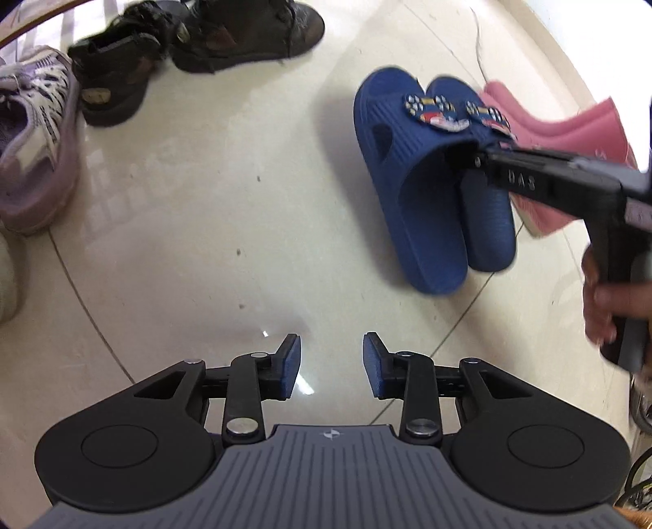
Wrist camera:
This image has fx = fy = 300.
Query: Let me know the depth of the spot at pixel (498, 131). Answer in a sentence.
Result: The spot at pixel (498, 131) lies at roughly 0.198 m from the camera.
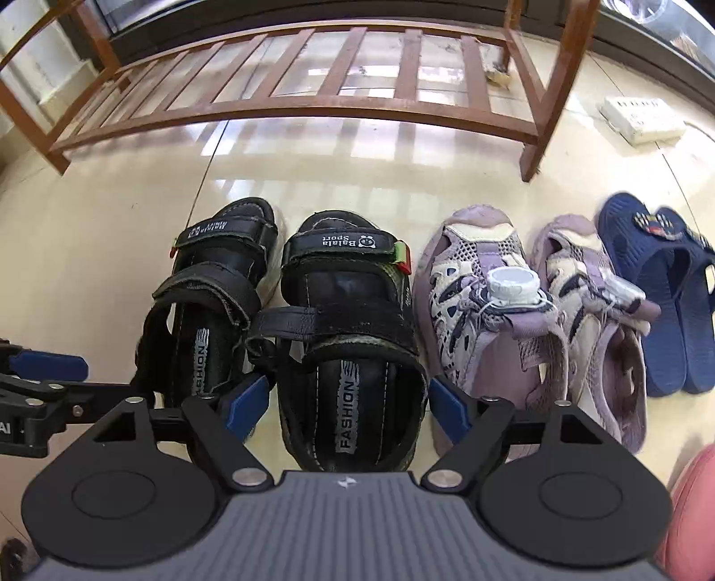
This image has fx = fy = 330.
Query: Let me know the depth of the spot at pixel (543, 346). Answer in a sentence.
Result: The spot at pixel (543, 346) lies at roughly 0.174 m from the camera.
